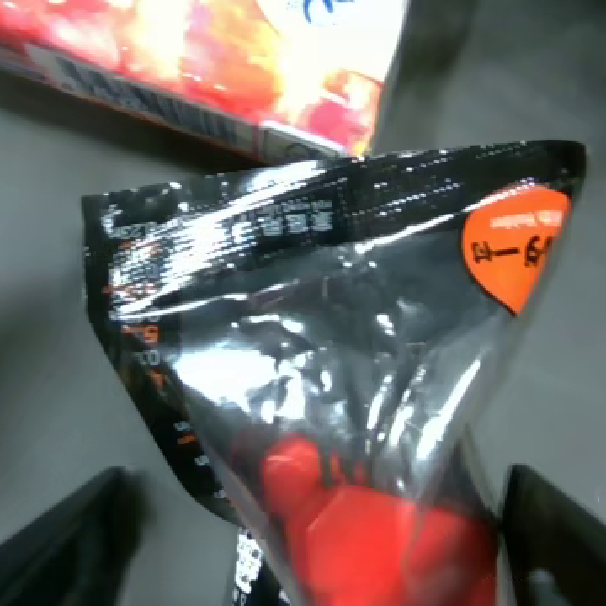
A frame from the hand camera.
### To get to the orange round sticker, must the barcode label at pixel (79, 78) move right or left in the picture?
right

### To reach the barcode label, which vertical direction in the picture must the orange round sticker travel?
up

